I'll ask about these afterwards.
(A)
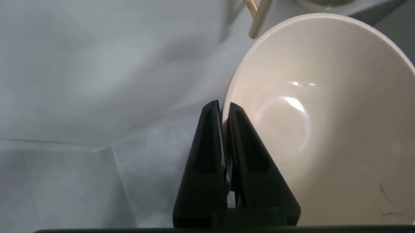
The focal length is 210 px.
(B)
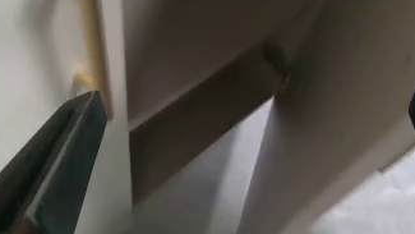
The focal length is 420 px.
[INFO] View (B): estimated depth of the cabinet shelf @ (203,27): 21.3 in
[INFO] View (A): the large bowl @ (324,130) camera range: 6.0 in
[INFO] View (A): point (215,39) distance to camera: 10.1 in
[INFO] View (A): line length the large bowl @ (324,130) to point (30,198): 18.5 in
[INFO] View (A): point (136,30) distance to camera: 7.2 in
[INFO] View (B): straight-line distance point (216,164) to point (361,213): 13.7 in
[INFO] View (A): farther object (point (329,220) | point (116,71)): Point (116,71)
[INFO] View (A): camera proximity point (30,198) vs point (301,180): Point (301,180)
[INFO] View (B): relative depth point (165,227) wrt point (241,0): 10.7 in
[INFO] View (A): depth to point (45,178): 16.3 in
